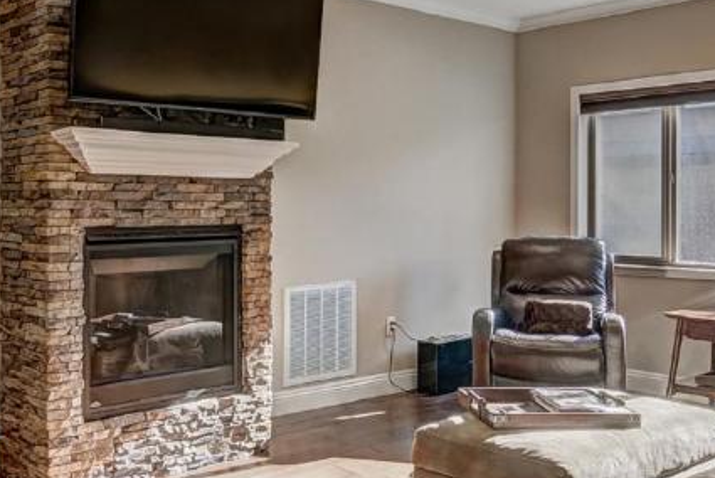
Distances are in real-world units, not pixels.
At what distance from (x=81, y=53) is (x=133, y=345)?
1273 mm

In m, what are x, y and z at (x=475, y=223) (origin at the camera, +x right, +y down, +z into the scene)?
(0.79, -0.11, 6.03)

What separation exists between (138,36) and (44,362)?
1355mm

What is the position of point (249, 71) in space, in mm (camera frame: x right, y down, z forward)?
(-482, -742, 3841)

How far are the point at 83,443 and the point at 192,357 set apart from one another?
2.13 feet

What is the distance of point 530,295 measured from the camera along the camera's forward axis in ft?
16.8

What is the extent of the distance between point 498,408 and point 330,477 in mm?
997

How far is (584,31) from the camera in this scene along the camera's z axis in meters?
5.89

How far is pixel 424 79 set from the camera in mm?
5612

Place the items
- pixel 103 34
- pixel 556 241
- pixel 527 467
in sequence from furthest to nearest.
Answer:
pixel 556 241
pixel 103 34
pixel 527 467

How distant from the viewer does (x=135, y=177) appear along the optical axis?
3685 millimetres

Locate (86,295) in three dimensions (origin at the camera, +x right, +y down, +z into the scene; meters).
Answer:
(-1.12, 0.23, 3.56)

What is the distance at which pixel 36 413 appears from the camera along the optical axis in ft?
11.5

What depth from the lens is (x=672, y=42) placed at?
17.9ft

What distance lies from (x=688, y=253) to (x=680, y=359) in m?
0.65

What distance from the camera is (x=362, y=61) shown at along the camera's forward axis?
17.2 feet

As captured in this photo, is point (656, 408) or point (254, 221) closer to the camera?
point (656, 408)

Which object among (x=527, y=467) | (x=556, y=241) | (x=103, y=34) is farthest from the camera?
(x=556, y=241)

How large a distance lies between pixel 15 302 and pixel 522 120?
3849 mm

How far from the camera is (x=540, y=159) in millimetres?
6171

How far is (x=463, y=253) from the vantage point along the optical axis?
19.5ft

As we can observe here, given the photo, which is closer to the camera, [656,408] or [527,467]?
[527,467]
